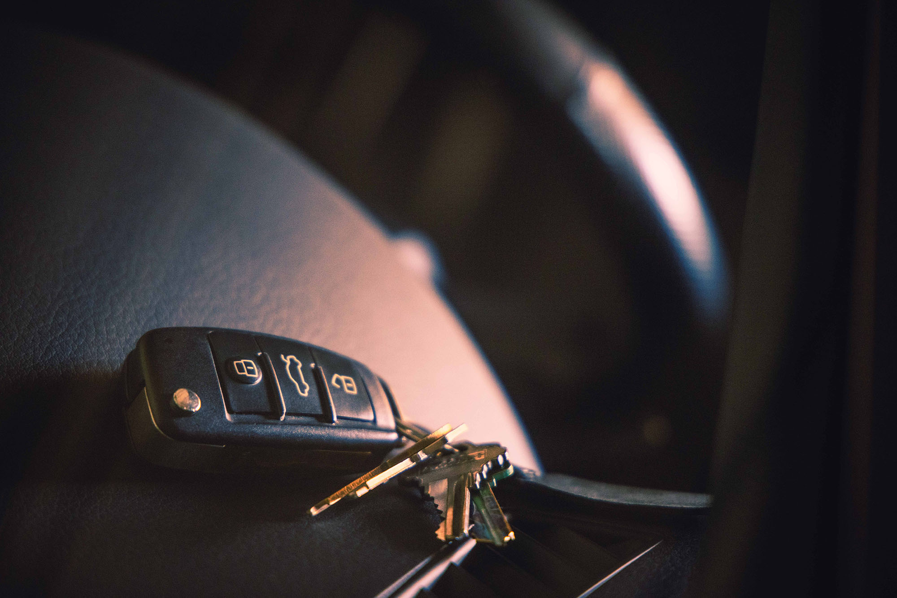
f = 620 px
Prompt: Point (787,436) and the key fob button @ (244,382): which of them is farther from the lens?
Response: The key fob button @ (244,382) lies farther out.

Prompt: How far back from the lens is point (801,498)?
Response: 4.3 inches from the camera.

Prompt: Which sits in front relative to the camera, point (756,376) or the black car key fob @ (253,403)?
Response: Point (756,376), I think.

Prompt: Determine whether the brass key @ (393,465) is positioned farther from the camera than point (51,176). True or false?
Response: False.

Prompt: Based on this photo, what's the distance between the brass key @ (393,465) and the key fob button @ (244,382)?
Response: Straight line: 1.8 inches.

